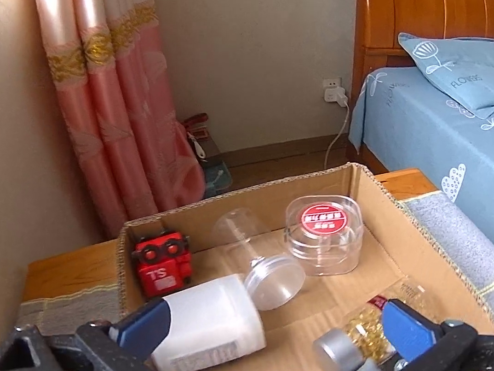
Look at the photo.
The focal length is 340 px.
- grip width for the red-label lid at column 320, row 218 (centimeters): 4.5
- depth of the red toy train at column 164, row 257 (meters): 0.297
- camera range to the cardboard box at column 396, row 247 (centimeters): 32.1
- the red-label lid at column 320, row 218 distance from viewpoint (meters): 0.326
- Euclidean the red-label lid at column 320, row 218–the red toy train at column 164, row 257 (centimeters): 15.0
